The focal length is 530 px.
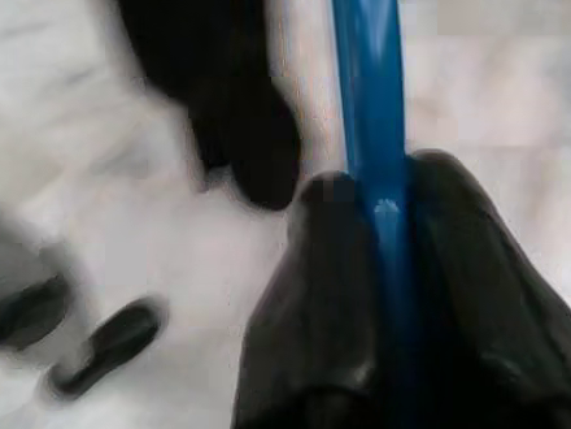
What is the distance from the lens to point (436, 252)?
67mm

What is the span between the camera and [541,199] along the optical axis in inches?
34.87

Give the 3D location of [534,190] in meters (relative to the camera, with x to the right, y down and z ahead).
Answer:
(0.435, -0.041, 0.892)

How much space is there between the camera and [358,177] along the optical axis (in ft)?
0.27

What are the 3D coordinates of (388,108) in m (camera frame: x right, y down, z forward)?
(0.015, -0.015, 0.076)

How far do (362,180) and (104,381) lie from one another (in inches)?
31.69

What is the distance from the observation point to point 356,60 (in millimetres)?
75

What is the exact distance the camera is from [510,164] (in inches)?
35.87

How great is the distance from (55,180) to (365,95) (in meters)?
0.96

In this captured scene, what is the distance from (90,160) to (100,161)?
0.02 m

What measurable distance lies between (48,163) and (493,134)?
0.80 m

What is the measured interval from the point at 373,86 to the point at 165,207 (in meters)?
0.86

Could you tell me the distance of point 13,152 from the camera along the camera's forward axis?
37.84 inches

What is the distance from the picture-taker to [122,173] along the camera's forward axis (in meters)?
0.94

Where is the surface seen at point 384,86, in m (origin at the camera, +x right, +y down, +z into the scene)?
(0.014, -0.018, 0.075)

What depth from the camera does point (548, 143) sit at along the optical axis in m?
0.92

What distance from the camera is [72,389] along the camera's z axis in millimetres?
747
